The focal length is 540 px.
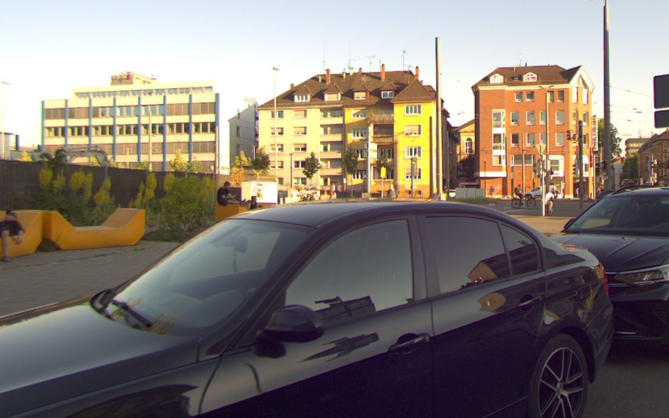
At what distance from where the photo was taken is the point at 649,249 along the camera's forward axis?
4504 millimetres

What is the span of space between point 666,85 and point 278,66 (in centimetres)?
2952

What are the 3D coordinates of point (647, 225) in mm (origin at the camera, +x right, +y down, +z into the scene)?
(3274, 168, 5324)

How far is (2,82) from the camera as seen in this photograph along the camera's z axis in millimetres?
47677

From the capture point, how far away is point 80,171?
20.4m

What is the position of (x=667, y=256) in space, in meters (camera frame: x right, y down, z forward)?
(2.88, 0.40, 4.40)

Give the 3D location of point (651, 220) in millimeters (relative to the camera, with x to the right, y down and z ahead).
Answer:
(3925, 148, 6280)

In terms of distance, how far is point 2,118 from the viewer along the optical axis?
47727 millimetres

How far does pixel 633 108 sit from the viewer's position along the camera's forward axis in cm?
3338

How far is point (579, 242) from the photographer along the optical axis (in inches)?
153

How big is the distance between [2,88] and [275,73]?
939 inches

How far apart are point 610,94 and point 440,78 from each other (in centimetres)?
1190

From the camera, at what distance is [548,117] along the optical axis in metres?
67.2

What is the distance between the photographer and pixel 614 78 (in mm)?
34215

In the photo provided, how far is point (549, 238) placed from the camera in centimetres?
385
